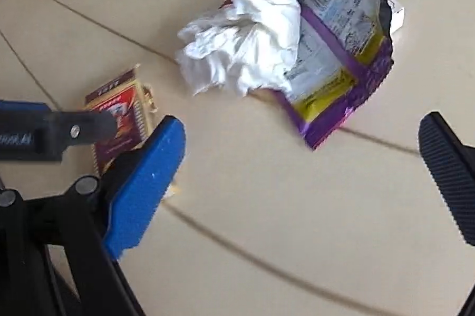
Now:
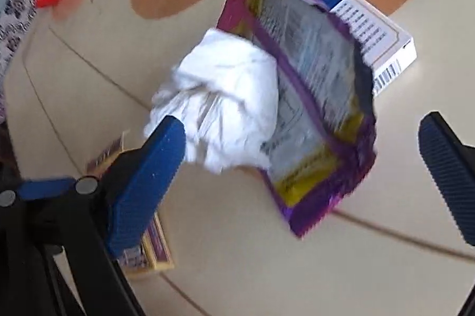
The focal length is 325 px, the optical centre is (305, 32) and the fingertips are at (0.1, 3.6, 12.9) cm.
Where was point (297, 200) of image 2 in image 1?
[315, 115]
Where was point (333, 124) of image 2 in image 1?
[355, 49]
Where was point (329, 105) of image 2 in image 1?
[352, 37]
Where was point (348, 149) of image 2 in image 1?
[365, 69]
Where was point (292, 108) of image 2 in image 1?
[310, 48]
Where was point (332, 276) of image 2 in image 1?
[341, 181]
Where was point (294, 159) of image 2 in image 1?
[313, 84]
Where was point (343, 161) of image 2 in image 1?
[359, 80]
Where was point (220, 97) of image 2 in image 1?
[256, 30]
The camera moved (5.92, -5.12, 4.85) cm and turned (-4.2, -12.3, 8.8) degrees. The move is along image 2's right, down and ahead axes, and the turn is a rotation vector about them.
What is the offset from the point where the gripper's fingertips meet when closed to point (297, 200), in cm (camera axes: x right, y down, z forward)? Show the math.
Same point in image 1: (315, 115)
Lens distortion: too large to triangulate
Depth ≈ 14.8 cm
Right of the camera ≈ -0.4 cm
Down from the camera ≈ 8.5 cm
From the fingertips = (right, down, depth) - fingertips = (-0.4, 8.5, 14.8) - (0.1, 3.6, 12.9) = (-0.5, 4.9, 1.9) cm
Between the fingers? no
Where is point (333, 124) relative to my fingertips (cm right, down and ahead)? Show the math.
Same point in image 1: (355, 49)
Lens distortion: small
Corrected for the turn = (355, 49) rotated by (4.2, 12.3, -8.8) degrees = (430, 12)
Disparity in y = 12 - 124 = -112 px
Pixels from centre = 12 - 32 = -20 px
Depth = (focal length * move down - pixels from centre * move ahead) / disparity = (325 * (-5.12) - (-20) * 4.85) / (-112) = (-1664 - (-97)) / (-112) = -1567 / (-112) = 14.0 cm
Right of the camera ≈ 1.3 cm
Down from the camera ≈ 4.1 cm
From the fingertips = (right, down, depth) - fingertips = (1.3, 4.1, 14.0) - (0.1, 3.6, 12.9) = (1.2, 0.5, 1.1) cm
Between the fingers? maybe
